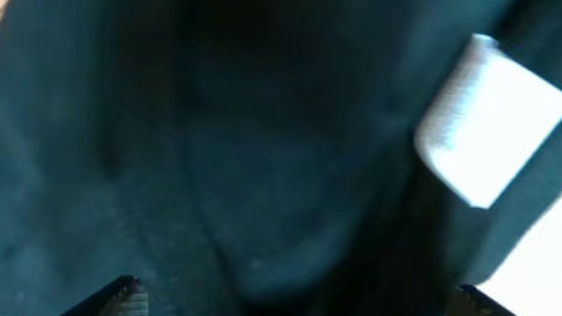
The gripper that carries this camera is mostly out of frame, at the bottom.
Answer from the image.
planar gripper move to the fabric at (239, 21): left 1.8 centimeters and up 4.3 centimeters
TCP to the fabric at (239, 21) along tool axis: 7.2 centimeters
